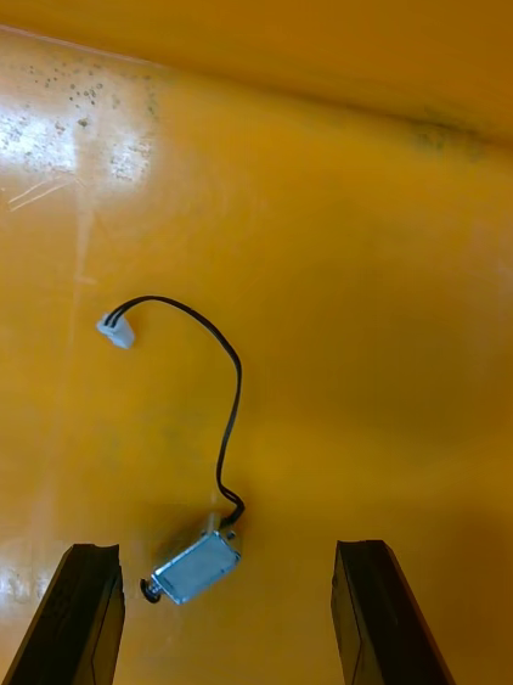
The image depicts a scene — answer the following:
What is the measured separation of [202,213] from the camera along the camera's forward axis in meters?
0.110

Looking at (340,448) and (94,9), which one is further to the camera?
(340,448)

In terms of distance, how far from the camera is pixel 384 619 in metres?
0.082

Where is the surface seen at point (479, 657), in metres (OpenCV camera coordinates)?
(0.065, 0.092, 0.143)

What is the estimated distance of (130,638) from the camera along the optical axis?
13.2 cm

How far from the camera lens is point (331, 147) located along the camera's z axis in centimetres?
10.9

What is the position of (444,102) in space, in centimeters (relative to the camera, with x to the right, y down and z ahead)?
(4.1, -5.2, 10.5)

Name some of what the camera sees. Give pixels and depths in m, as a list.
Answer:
- thin black lead [236,406]: 0.120 m

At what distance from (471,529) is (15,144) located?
0.151 meters

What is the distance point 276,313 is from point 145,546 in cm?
7.1

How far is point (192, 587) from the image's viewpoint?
119 millimetres

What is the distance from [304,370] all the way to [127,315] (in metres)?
0.045

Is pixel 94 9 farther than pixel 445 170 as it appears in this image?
No

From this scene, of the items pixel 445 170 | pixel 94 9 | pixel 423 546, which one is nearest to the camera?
pixel 94 9

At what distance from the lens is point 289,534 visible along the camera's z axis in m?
0.129

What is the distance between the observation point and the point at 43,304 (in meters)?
0.111

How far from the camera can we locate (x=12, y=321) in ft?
0.364
